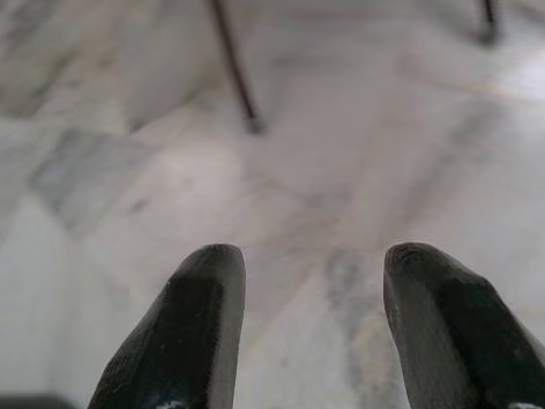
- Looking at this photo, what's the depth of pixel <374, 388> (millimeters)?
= 672
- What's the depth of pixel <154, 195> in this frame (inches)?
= 35.4
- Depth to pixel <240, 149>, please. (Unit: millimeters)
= 879
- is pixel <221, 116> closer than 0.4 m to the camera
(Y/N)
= N
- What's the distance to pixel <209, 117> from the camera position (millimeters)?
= 914
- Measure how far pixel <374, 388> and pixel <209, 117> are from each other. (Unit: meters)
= 0.567
